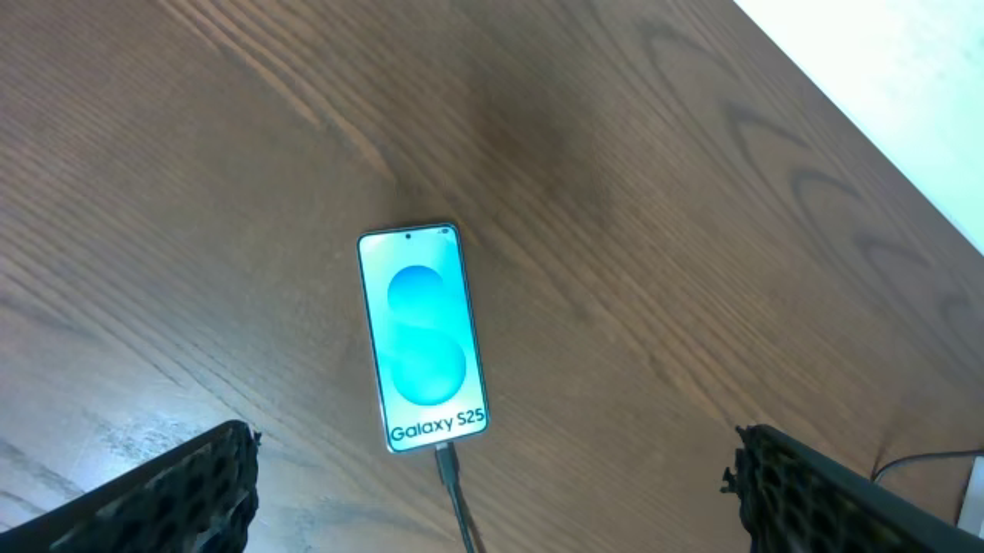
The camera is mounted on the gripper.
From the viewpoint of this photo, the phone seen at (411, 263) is 33.7 centimeters away.
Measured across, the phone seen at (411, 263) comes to 6.9 centimeters.
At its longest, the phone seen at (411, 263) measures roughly 14.4 centimeters.
